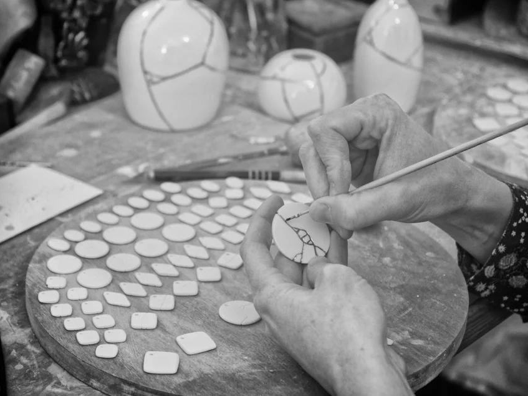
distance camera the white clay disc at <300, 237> 0.652 m
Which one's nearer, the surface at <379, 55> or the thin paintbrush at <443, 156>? the thin paintbrush at <443, 156>
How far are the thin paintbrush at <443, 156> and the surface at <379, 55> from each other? 0.351 m
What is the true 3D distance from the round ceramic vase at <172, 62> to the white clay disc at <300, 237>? 0.266 m
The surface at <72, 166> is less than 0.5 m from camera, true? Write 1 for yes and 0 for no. 0
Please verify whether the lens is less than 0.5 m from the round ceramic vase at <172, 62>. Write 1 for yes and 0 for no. 0
